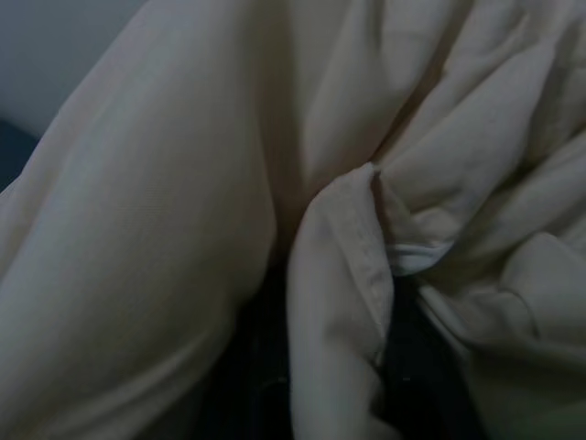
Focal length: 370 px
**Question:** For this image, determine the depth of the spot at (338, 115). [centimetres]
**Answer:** 7.4 centimetres

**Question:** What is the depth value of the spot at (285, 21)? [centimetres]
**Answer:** 7.4 centimetres

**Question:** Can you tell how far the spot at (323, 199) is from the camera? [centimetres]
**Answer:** 6.6 centimetres

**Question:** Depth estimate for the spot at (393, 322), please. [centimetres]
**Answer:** 6.4 centimetres

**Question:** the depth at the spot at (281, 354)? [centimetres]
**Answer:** 6.0 centimetres

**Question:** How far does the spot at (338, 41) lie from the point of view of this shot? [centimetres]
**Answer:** 7.5 centimetres

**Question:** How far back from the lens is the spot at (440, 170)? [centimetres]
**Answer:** 7.3 centimetres

